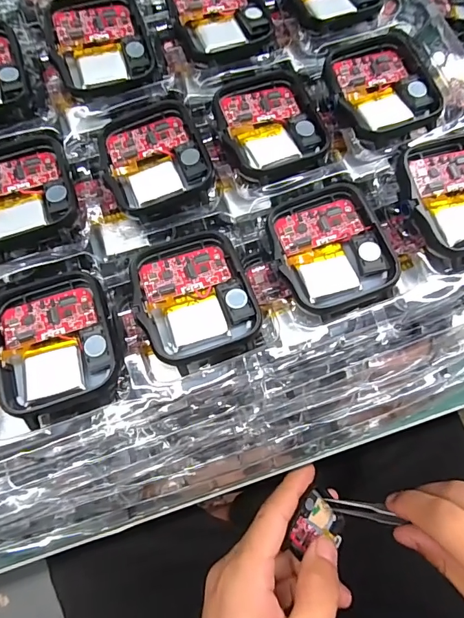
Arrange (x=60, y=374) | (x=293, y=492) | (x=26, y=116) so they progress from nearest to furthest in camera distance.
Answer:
(x=60, y=374)
(x=26, y=116)
(x=293, y=492)

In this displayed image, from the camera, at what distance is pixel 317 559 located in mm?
228

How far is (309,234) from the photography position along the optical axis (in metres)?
0.144

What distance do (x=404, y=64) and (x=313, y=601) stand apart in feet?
0.842

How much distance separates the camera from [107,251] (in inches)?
6.20

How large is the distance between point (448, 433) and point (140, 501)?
50.7 centimetres

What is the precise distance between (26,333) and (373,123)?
148 millimetres

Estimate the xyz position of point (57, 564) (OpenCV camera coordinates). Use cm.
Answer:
(-18.1, 26.4, 42.0)

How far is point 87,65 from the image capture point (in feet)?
0.535

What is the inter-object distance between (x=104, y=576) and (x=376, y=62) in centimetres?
47.4

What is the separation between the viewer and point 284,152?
0.155 metres

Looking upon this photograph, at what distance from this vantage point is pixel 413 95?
6.29 inches

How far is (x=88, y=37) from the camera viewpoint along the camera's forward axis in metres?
0.163

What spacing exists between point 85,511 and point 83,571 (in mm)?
307

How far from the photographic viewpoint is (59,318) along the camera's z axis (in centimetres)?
13.5

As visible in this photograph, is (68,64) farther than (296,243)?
Yes

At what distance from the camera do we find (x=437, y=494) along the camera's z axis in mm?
226

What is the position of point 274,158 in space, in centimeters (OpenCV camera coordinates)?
(1.6, -5.7, 15.4)

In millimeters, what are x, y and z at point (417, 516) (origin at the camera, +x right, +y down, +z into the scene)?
(100, 113, 220)

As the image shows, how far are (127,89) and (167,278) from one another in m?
0.082

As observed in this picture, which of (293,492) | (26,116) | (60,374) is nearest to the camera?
(60,374)

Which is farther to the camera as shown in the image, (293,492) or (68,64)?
(293,492)

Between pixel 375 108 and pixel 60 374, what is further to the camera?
pixel 375 108
